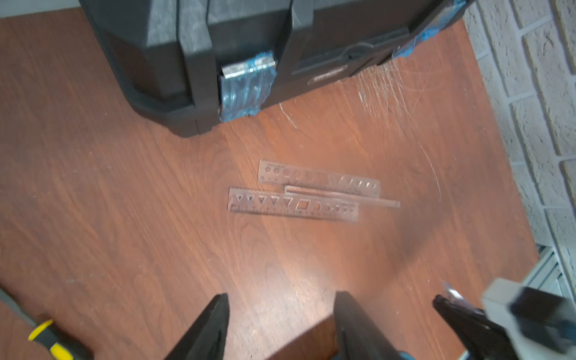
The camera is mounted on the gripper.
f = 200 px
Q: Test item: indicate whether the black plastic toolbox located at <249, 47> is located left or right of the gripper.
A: left
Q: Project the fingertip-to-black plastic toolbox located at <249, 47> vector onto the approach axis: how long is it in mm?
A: about 108 mm
